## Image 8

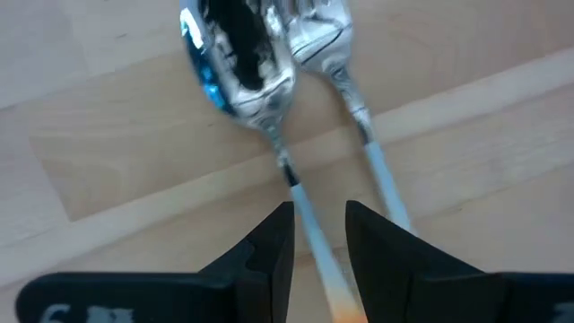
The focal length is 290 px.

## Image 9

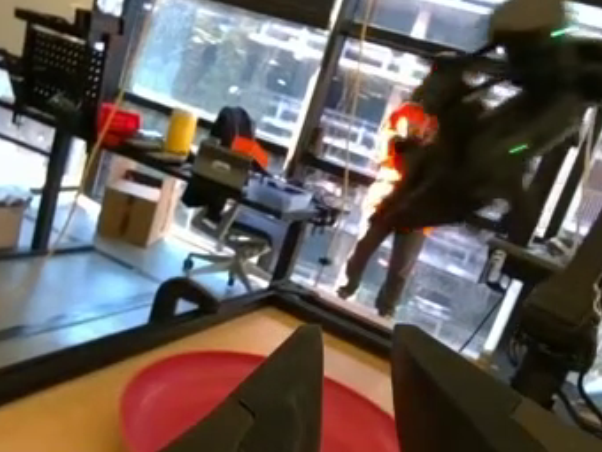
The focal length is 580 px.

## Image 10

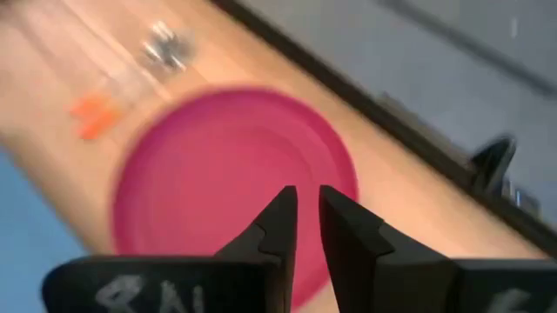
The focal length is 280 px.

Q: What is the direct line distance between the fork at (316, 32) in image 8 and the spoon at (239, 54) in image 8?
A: 2.9 cm
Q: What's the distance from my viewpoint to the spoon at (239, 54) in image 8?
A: 9.8 cm
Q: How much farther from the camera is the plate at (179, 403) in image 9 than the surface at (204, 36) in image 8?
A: 38.6 cm
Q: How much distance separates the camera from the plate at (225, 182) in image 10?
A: 31.4 cm
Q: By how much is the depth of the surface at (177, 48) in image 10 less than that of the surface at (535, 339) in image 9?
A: 30.2 cm
